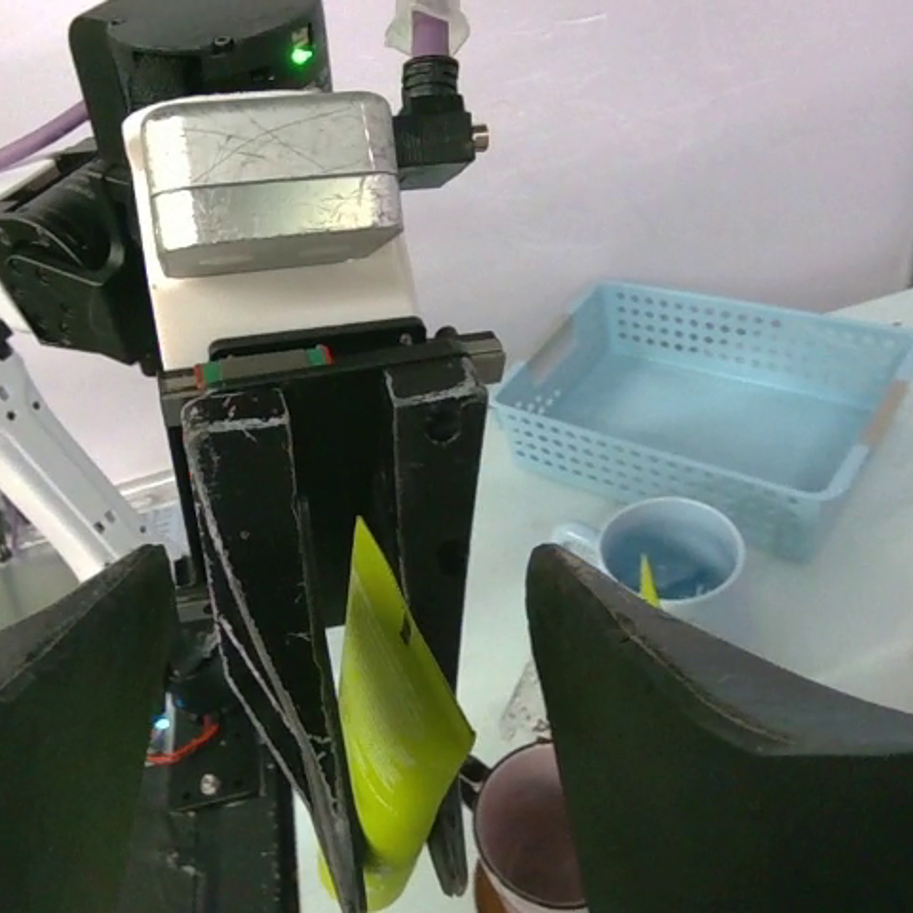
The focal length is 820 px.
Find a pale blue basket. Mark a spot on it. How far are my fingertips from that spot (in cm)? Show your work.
Where the fingertips would meet: at (347, 554), depth ≈ 14.9 cm
Pale blue basket: at (716, 400), depth ≈ 76.6 cm
Forward = object depth - fingertip depth = 76.6 - 14.9 = 61.7 cm
Right of the fingertips ≈ 34.4 cm
Down from the fingertips ≈ -7.3 cm
Distance = sqrt(forward^2 + right^2 + down^2) = sqrt(61.7^2 + 34.4^2 + (-7.3)^2) = 71.0 cm
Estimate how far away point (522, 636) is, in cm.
64.0
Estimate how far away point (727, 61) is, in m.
0.709
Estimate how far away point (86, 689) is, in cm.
9.8
